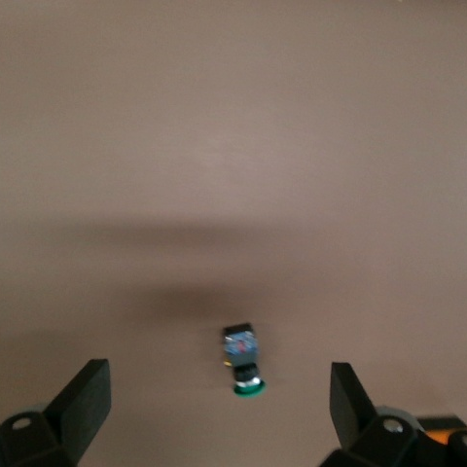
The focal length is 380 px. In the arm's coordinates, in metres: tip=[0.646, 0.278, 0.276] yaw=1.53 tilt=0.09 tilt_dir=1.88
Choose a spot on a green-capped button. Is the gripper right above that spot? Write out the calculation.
Green-capped button: pixel (243, 366)
Going straight down, the gripper lands at: (216, 266)
Offset right in the image ≈ 0.029 m
Offset up in the image ≈ -0.115 m
Image right, in the arm's axes = (cos(yaw), sin(yaw)) = (cos(1.53), sin(1.53)) = (0.041, 0.999)
Image up, in the arm's axes = (-sin(yaw), cos(yaw)) = (-0.999, 0.041)
Move = offset right × image right + offset up × image up = 0.029 × (0.041, 0.999) + (-0.115) × (-0.999, 0.041) = (0.116, 0.024) m
New position = tip + move = (0.646, 0.278) + (0.116, 0.024) = (0.762, 0.302) m
Length of the move = √(0.116² + 0.024²) = 0.118 m
Lined up (within 0.02 m)? 0.118 ≥ 0.02, so no
